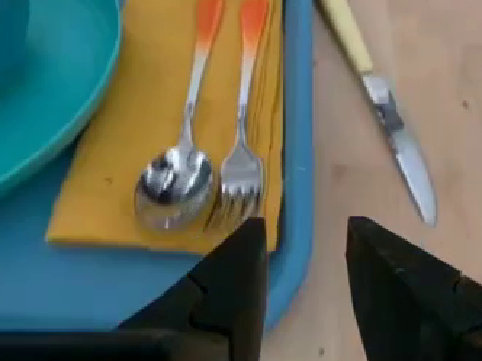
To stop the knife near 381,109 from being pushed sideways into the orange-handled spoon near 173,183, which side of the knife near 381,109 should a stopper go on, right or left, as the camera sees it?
left
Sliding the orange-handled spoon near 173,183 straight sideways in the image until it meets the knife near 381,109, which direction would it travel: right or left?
right
